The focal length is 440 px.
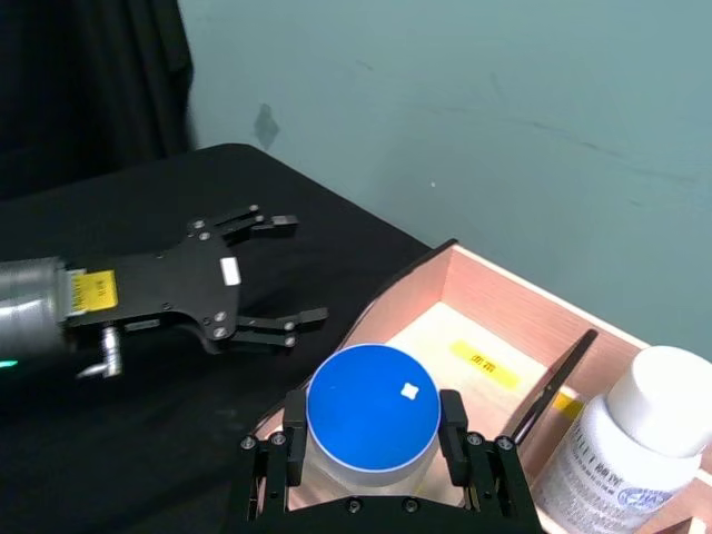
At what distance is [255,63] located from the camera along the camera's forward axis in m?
0.670

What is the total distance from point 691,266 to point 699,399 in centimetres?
26.3

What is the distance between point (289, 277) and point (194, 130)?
577 mm

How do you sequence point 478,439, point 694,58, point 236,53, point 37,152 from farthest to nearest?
point 37,152
point 236,53
point 694,58
point 478,439

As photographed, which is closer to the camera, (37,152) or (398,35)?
(398,35)

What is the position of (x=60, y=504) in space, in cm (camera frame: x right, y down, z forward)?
(-19.6, 15.9, 29.1)

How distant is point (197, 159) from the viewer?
27.96 inches

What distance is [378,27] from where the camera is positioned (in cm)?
48.3

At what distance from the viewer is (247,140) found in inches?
30.71

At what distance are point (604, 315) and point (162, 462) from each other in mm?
416

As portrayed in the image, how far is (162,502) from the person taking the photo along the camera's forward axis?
0.295 metres

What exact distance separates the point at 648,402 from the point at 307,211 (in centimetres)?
49.3

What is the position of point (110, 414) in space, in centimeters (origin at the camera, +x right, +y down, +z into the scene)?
(-19.3, 11.7, 34.5)

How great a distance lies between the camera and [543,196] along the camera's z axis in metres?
0.428

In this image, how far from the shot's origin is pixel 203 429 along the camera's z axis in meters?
0.339

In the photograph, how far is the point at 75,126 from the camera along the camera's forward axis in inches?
30.92

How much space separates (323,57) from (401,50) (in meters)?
0.131

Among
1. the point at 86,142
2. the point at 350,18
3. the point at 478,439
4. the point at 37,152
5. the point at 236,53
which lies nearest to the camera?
the point at 478,439

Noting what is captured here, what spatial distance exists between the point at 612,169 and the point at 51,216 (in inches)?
25.28

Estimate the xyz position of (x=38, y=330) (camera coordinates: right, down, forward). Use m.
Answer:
(-0.168, 0.034, 0.231)

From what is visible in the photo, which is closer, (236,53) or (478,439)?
(478,439)

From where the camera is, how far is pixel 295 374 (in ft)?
1.273
